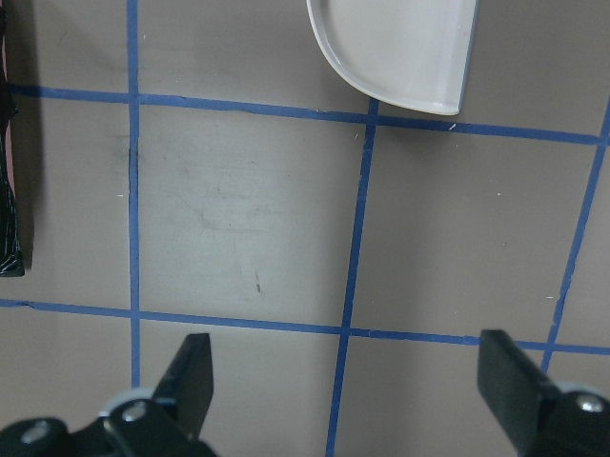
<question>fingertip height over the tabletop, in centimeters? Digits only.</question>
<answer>32.0</answer>
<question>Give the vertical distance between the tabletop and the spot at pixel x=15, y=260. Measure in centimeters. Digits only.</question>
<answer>2.4</answer>
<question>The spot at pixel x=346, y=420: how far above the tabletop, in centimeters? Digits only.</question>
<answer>0.0</answer>
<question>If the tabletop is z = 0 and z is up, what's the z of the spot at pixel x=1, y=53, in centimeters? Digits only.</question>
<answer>1.7</answer>
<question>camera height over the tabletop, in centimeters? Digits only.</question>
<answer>46.4</answer>
